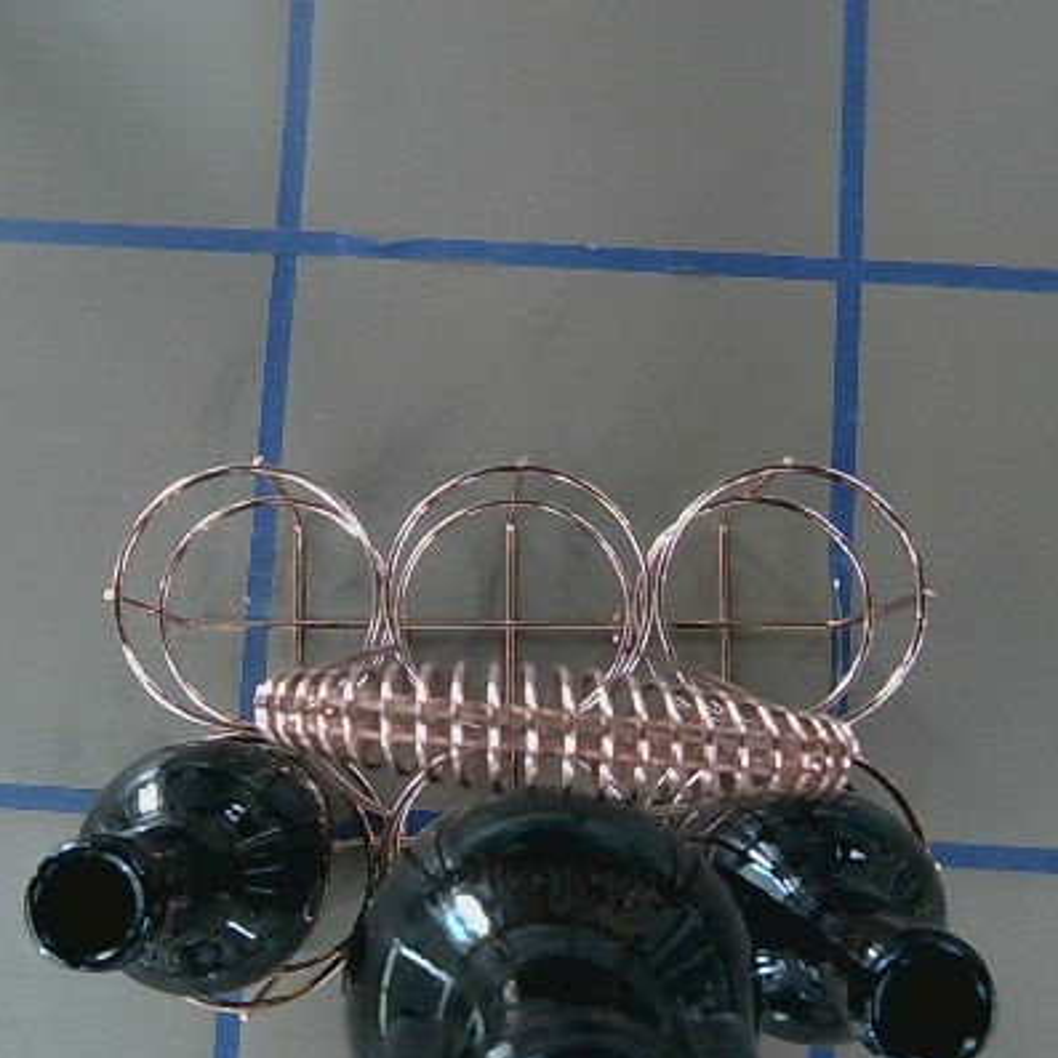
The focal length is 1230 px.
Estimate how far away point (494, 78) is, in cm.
52.5
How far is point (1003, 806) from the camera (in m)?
0.50
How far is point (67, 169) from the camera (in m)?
0.53
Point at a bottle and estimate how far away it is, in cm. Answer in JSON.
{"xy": [187, 886], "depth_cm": 27.6}
